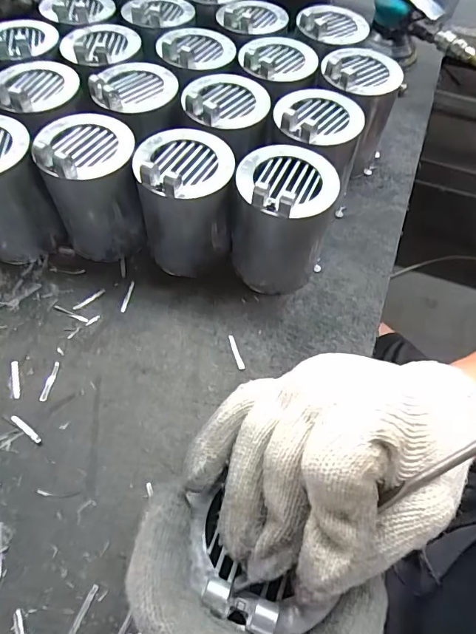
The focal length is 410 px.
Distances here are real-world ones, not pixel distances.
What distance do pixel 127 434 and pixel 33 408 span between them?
8.4 cm

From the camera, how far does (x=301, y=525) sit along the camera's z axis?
0.185m

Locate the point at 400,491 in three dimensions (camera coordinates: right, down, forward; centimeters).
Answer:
(7.3, 7.8, 18.5)

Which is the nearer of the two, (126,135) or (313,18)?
(126,135)

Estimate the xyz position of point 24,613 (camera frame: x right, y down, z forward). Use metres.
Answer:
(-0.142, 0.198, 0.276)

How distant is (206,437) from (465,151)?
5.722 feet

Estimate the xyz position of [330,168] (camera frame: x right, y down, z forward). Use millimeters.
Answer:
(81, -130, 363)

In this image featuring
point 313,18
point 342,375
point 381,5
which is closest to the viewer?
point 342,375

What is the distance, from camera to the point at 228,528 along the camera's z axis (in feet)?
0.640

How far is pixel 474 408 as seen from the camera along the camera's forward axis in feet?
0.748

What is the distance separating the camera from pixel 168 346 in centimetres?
38.9

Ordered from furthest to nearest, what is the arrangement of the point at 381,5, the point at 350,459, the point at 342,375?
the point at 381,5
the point at 342,375
the point at 350,459

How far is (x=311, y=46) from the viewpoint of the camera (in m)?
0.465

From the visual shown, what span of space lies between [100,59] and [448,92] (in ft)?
5.166

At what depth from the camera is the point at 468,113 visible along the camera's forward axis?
1.594 m

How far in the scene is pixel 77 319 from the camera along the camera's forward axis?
15.65 inches

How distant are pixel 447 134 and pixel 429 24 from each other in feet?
3.766

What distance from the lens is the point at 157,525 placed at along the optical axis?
0.194 meters

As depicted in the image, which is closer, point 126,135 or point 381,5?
point 126,135

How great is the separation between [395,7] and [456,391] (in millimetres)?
599

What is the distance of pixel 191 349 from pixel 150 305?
64mm

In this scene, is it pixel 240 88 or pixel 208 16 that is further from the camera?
pixel 208 16

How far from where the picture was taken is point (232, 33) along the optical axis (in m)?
0.471
